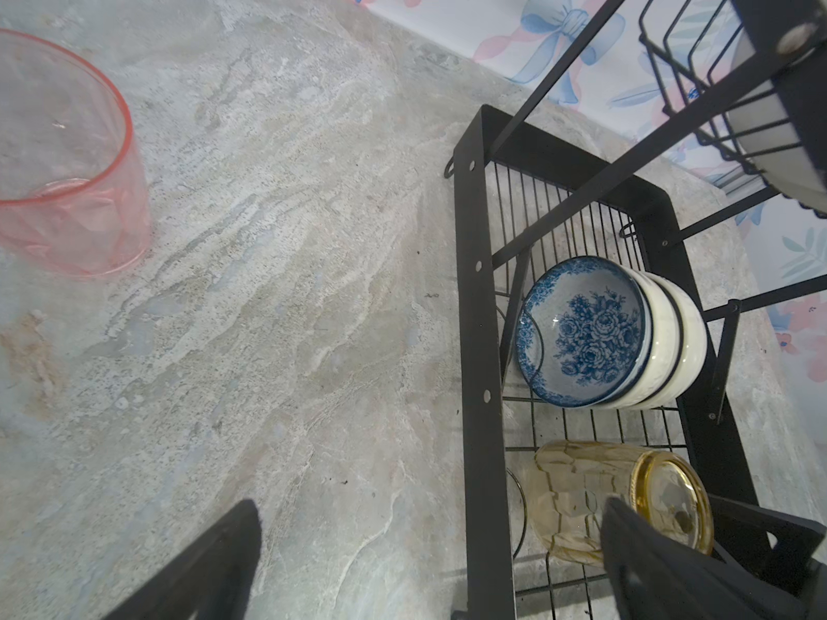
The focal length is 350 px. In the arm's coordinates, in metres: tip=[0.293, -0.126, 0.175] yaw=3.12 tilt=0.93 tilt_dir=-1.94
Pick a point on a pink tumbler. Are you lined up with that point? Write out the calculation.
Pink tumbler: pixel (44, 179)
Going straight down, the gripper lands at: (324, 492)
Offset right in the image ≈ -0.192 m
Offset up in the image ≈ 0.172 m
Image right, in the arm's axes = (cos(yaw), sin(yaw)) = (cos(3.12), sin(3.12)) = (-1.000, 0.022)
Image up, in the arm's axes = (-sin(yaw), cos(yaw)) = (-0.022, -1.000)
Move = offset right * image right + offset up * image up = -0.192 * (-1.000, 0.022) + 0.172 * (-0.022, -1.000) = (0.188, -0.176) m
Target = tip + move = (0.293, -0.126) + (0.188, -0.176) = (0.481, -0.302) m
Length of the move = sqrt(0.188^2 + (-0.176)^2) = 0.258 m
Lined up (within 0.02 m)? 0.258 >= 0.02, so no
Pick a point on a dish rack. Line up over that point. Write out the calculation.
Dish rack: pixel (557, 218)
Going straight down, the gripper lands at: (324, 492)
Offset right in the image ≈ 0.098 m
Offset up in the image ≈ 0.141 m
Image right, in the arm's axes = (cos(yaw), sin(yaw)) = (cos(3.12), sin(3.12)) = (-1.000, 0.022)
Image up, in the arm's axes = (-sin(yaw), cos(yaw)) = (-0.022, -1.000)
Move = offset right * image right + offset up * image up = 0.098 * (-1.000, 0.022) + 0.141 * (-0.022, -1.000) = (-0.101, -0.139) m
Target = tip + move = (0.293, -0.126) + (-0.101, -0.139) = (0.192, -0.265) m
Length of the move = sqrt((-0.101)^2 + (-0.139)^2) = 0.172 m
Already lined up (within 0.02 m)? 0.172 >= 0.02, so no
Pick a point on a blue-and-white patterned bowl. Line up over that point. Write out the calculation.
Blue-and-white patterned bowl: pixel (585, 308)
Going straight down, the gripper lands at: (324, 492)
Offset right in the image ≈ 0.208 m
Offset up in the image ≈ 0.140 m
Image right, in the arm's axes = (cos(yaw), sin(yaw)) = (cos(3.12), sin(3.12)) = (-1.000, 0.022)
Image up, in the arm's axes = (-sin(yaw), cos(yaw)) = (-0.022, -1.000)
Move = offset right * image right + offset up * image up = 0.208 * (-1.000, 0.022) + 0.140 * (-0.022, -1.000) = (-0.211, -0.135) m
Target = tip + move = (0.293, -0.126) + (-0.211, -0.135) = (0.082, -0.261) m
Length of the move = sqrt((-0.211)^2 + (-0.135)^2) = 0.250 m
Already lined up (within 0.02 m)? 0.250 >= 0.02, so no
